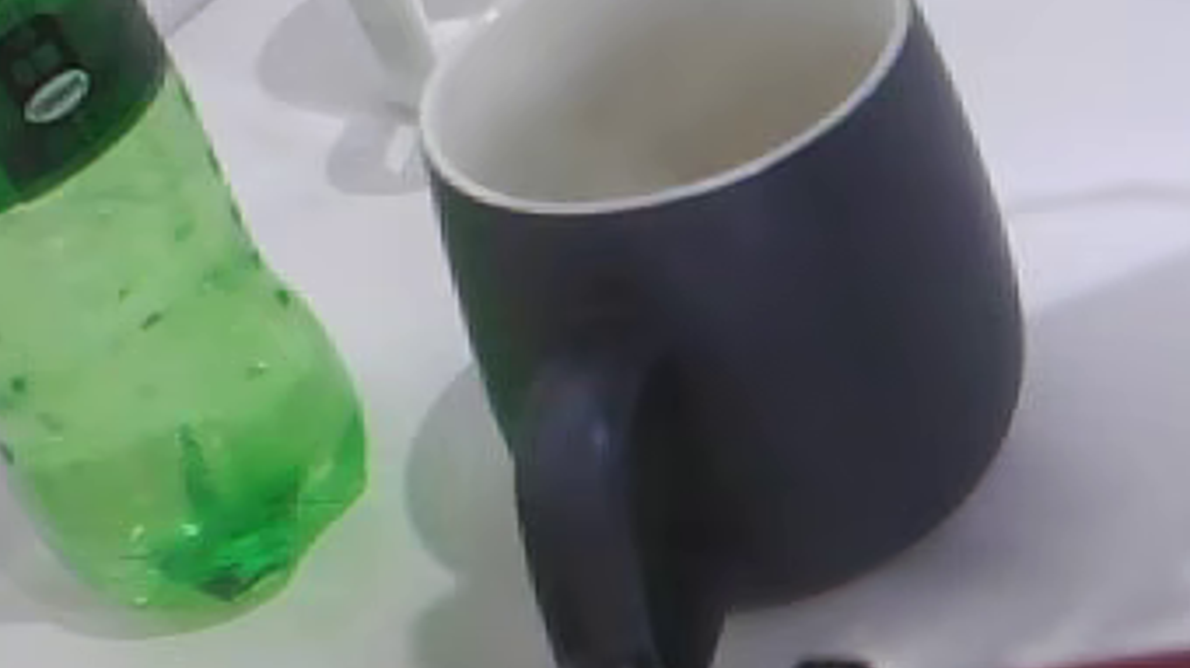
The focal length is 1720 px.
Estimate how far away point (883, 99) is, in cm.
24.2
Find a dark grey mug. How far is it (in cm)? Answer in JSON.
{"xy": [729, 257], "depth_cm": 23.5}
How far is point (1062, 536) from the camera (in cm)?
27.8
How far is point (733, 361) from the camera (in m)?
0.242
